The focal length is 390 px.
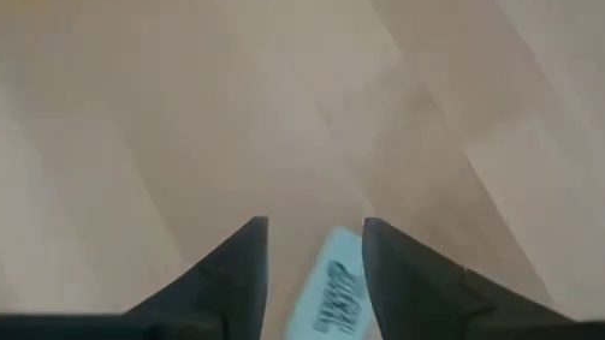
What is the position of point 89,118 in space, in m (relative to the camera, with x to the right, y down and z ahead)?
(-0.112, -0.027, 0.195)

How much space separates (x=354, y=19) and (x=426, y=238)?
108 mm

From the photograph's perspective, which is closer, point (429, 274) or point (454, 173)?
point (429, 274)

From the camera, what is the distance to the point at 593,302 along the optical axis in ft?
0.573

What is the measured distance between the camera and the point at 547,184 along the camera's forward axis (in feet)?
0.586

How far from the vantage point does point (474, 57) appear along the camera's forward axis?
183 mm

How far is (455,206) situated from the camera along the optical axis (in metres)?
0.181

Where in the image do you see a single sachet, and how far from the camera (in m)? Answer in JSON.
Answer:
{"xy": [330, 299], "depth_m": 0.182}

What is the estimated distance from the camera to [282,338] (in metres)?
0.183

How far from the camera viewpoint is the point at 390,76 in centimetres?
18.6

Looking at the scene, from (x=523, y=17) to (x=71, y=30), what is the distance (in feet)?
0.738

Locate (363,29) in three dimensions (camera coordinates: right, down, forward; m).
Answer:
(0.029, -0.067, 0.187)

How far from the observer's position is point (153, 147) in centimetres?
19.2

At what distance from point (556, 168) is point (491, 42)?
0.208 feet

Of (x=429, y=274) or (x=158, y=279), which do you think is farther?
(x=158, y=279)

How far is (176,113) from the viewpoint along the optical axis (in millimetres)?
192

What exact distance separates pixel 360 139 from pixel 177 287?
0.136 meters
